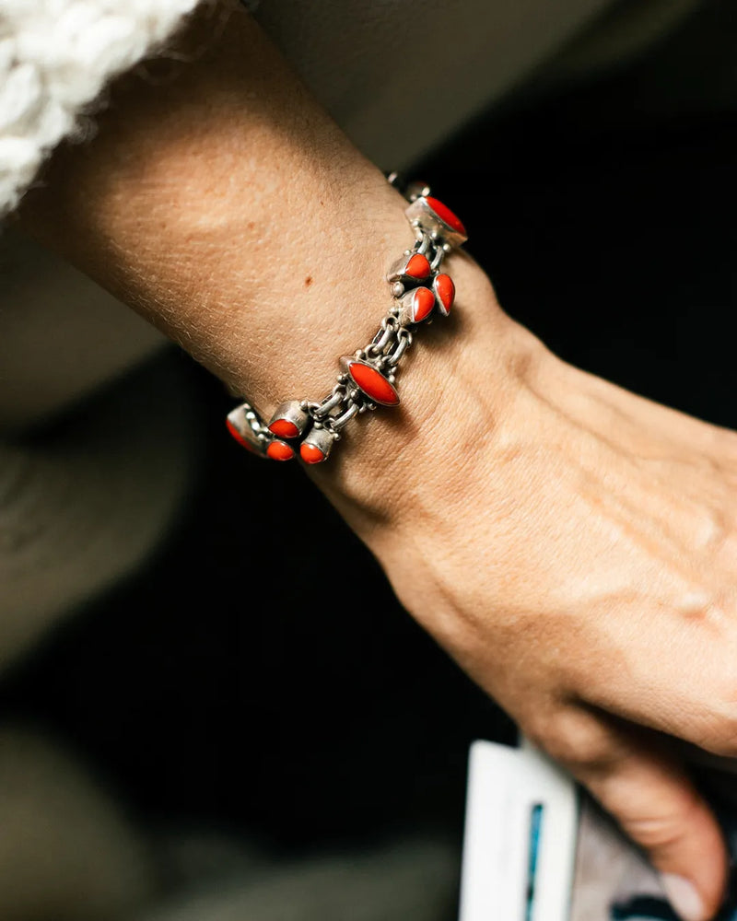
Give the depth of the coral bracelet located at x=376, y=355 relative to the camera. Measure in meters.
The coral bracelet located at x=376, y=355 sits about 0.246m away.

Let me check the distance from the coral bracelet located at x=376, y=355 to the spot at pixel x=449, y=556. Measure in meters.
Looks like 0.048m.

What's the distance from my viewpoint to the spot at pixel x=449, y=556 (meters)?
Roughly 0.264m.

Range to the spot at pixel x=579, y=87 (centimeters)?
Maybe 36.1cm.

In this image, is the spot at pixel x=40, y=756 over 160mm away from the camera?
yes

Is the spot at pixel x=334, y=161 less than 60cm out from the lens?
yes

